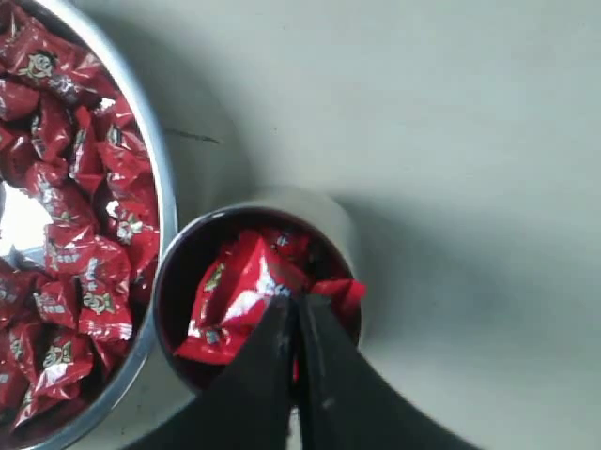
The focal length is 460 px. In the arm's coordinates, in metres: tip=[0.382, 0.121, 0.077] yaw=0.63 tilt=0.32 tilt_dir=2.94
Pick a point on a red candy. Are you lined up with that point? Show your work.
Red candy: at (68, 363)
Going straight down, the gripper lands at: (324, 276)
Offset right in the picture ≈ -0.119 m
Offset up in the picture ≈ -0.054 m
Picture right, in the arm's axes = (cos(yaw), sin(yaw)) = (cos(0.63), sin(0.63)) = (0.808, 0.589)
Picture up, in the arm's axes = (-sin(yaw), cos(yaw)) = (-0.589, 0.808)
Move = offset right × picture right + offset up × picture up = -0.119 × (0.808, 0.589) + (-0.054) × (-0.589, 0.808) = (-0.064, -0.114) m
Target = tip + move = (0.382, 0.121) + (-0.064, -0.114) = (0.318, 0.007) m
Distance to move = √((-0.064)² + (-0.114)²) = 0.131 m
Lined up (within 0.02 m)? 0.131 ≥ 0.02, so no
